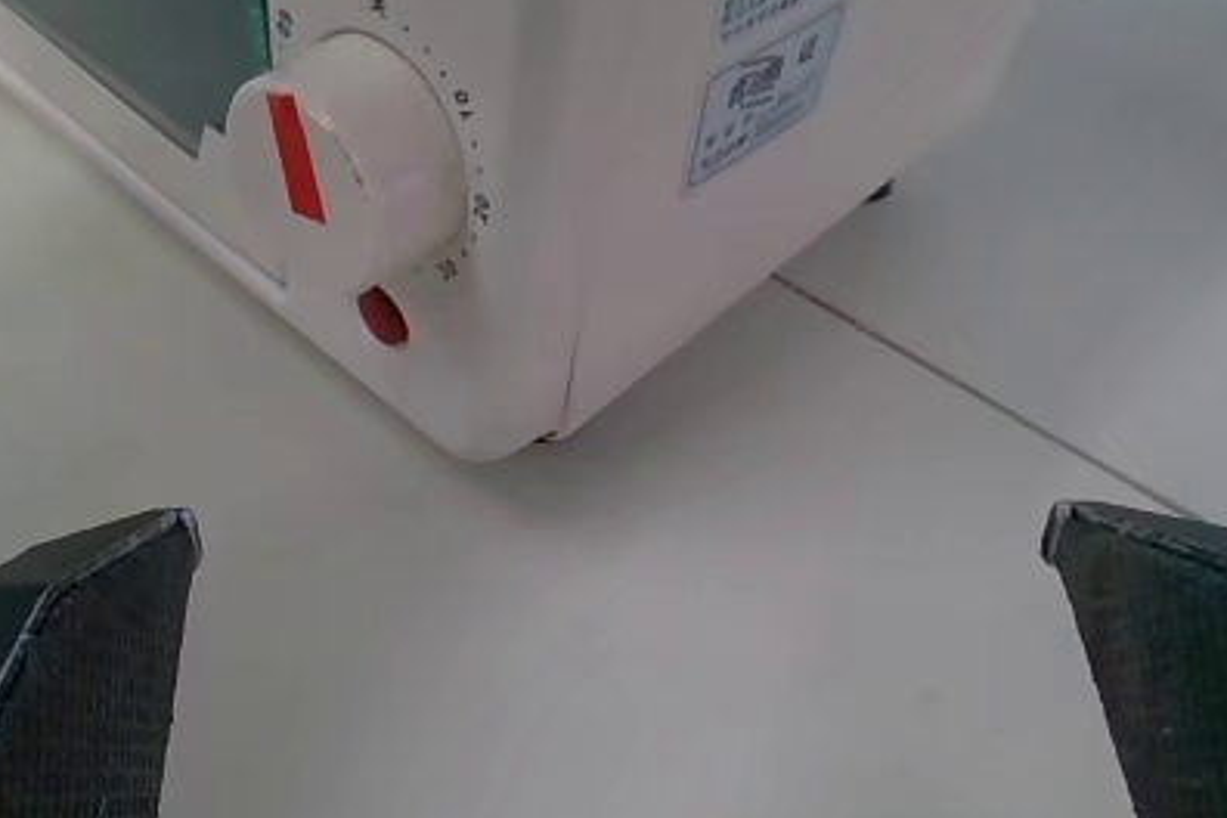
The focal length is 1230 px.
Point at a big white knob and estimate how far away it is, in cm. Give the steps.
Pixel: (345, 147)
Edges: (292, 62), (405, 269)
Span in pixels = sqrt((405 - 292)**2 + (269 - 62)**2) = 236 px
Physical span ~ 3.5 cm
Depth = focal length * physical span / span in pixels = 1230 * 3.5 / 236 = 18.2 cm
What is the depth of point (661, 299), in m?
0.225
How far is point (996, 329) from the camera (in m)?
0.287
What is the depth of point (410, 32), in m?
0.177
